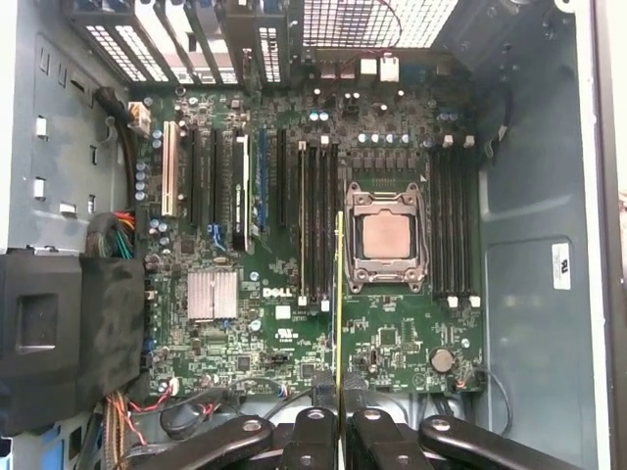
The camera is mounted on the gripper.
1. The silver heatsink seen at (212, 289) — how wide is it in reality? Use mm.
around 43 millimeters
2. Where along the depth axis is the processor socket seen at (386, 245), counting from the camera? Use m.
around 0.357 meters
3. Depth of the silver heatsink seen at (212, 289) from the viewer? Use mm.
around 347 millimeters
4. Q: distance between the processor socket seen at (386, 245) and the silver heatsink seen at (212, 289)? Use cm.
around 16.3 centimeters
